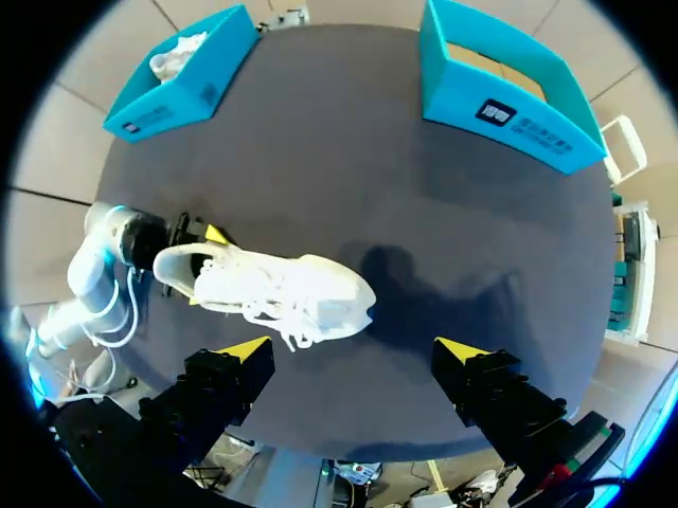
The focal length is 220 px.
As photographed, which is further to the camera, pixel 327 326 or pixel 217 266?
pixel 327 326

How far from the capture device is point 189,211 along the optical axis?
0.32 m

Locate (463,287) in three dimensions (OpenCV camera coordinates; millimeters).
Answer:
(165, 40, 305)

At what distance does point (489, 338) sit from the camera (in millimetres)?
304

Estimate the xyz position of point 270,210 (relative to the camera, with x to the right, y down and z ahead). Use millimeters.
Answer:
(-125, -76, 313)

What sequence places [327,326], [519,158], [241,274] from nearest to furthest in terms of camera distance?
[241,274], [327,326], [519,158]

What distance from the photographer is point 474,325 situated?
305mm

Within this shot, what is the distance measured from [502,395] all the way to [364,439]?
377 mm

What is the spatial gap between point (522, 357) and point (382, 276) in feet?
1.05

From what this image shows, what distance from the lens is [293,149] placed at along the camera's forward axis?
1.025ft

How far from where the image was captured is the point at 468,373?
75 millimetres

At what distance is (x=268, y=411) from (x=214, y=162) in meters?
0.46

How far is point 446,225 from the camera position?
30.6 centimetres

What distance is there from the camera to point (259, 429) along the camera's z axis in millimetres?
312

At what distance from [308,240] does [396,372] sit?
238 millimetres

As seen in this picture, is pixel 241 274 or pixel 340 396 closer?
pixel 241 274

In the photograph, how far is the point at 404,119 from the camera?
0.31 metres

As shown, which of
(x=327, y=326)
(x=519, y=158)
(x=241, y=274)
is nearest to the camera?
(x=241, y=274)

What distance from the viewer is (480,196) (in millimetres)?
304

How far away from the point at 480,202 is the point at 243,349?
0.36m

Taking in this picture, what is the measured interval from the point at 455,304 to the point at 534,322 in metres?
0.19

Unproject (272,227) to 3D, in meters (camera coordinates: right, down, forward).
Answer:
(-0.120, -0.050, 0.313)

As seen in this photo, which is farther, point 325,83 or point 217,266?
point 325,83
